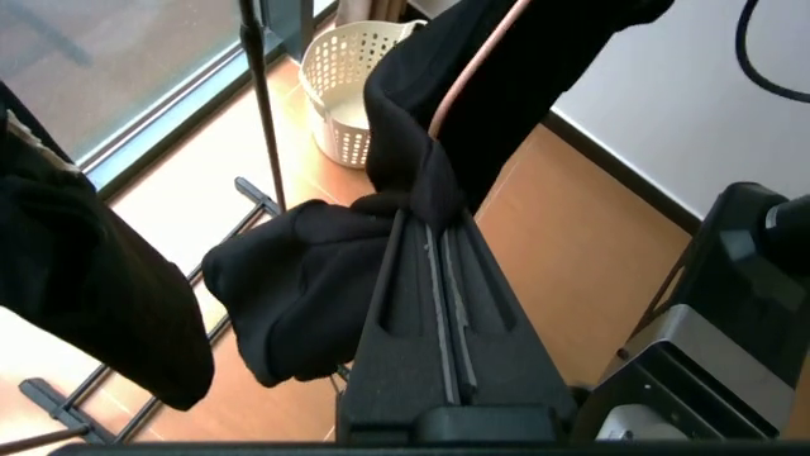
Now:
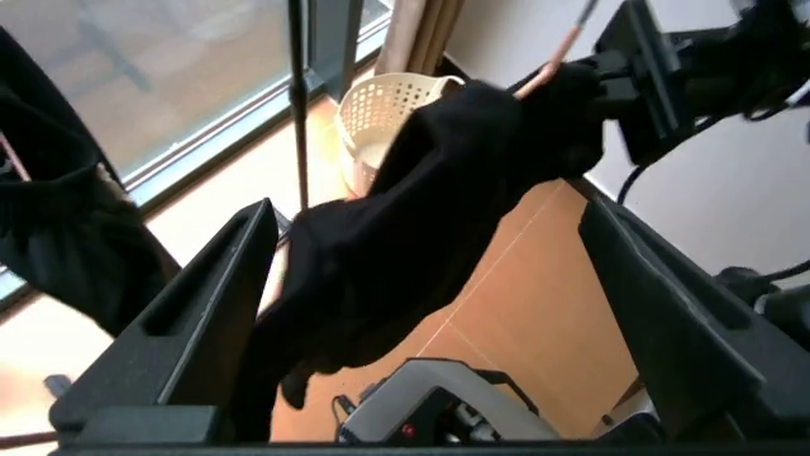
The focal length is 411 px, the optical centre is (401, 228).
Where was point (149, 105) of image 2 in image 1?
[91, 79]
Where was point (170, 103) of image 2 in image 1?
[114, 74]
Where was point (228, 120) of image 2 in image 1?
[183, 91]
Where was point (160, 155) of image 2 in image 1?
[112, 134]
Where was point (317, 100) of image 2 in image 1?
[277, 62]
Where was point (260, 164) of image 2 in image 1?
[224, 135]
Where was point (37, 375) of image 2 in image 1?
[12, 381]
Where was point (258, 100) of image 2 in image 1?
[214, 65]
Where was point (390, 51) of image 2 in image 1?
[349, 1]
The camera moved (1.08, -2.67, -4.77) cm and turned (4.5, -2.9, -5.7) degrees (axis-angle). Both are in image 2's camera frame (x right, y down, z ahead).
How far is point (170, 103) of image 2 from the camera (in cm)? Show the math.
Same point in image 1: (114, 74)
Lens distortion: small
Without the rotation = (114, 74) rotated by (-4.5, 2.9, 5.7) degrees = (165, 89)
Parallax in y = 89 - 103 = -14 px
Pixels from centre = 89 - 228 = -139 px
Depth = (focal length * move down - pixels from centre * move ahead) / parallax = (411 * (-2.67) - (-139) * (-4.77)) / (-14) = (-1097.37 - 663.03) / (-14) = -1760.4 / (-14) = 125.7 cm
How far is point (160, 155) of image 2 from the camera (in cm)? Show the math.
Same point in image 1: (112, 134)
Lens distortion: small
Without the rotation = (112, 134) rotated by (-4.5, 2.9, 5.7) degrees = (155, 144)
Parallax in y = 144 - 155 = -11 px
Pixels from centre = 144 - 228 = -84 px
Depth = (focal length * move down - pixels from centre * move ahead) / parallax = (411 * (-2.67) - (-84) * (-4.77)) / (-11) = (-1097.37 - 400.68) / (-11) = -1498.05 / (-11) = 136.2 cm
